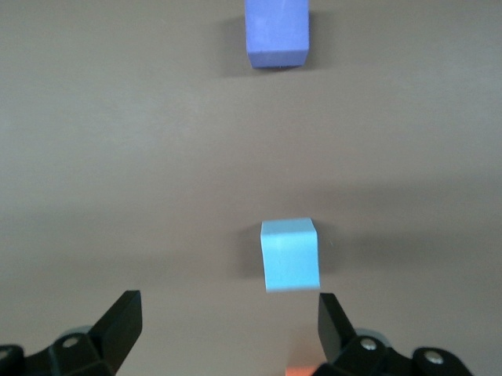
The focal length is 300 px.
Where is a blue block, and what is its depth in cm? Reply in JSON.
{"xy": [276, 23], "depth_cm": 28.7}
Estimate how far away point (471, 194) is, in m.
0.36
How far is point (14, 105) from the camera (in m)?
0.37
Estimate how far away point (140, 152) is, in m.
0.37
